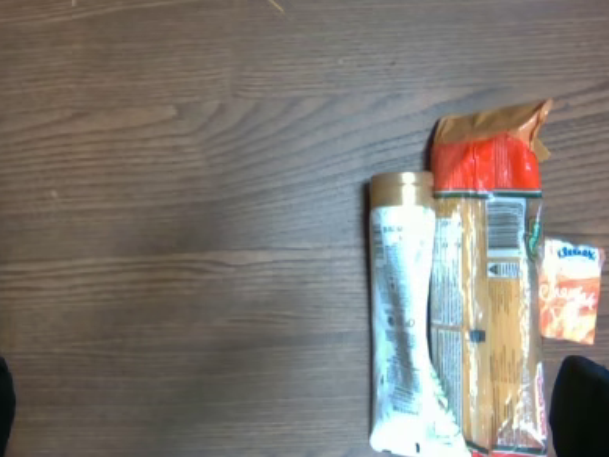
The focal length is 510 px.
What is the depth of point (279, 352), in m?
0.406
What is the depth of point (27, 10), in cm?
43.5
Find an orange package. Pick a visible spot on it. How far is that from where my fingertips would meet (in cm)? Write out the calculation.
Where the fingertips would meet: pixel (270, 385), depth ≈ 9.5 cm
Orange package: pixel (573, 260), depth ≈ 38.1 cm
Ahead = object depth - fingertip depth = 38.1 - 9.5 = 28.6 cm
Right of the fingertips ≈ 22.6 cm
Down from the fingertips ≈ 0.8 cm
Straight-line distance = √(ahead² + right² + down²) = √(28.6² + 22.6² + 0.8²) = 36.5 cm
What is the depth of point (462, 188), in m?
0.372
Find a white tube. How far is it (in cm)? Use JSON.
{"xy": [417, 431], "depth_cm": 36.1}
